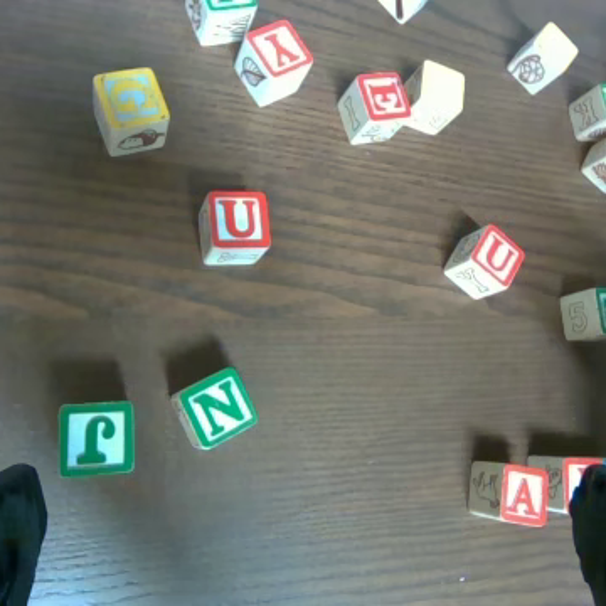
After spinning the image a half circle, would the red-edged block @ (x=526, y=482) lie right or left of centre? Left.
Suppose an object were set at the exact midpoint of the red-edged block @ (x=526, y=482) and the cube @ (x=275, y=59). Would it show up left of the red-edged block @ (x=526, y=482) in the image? Yes.
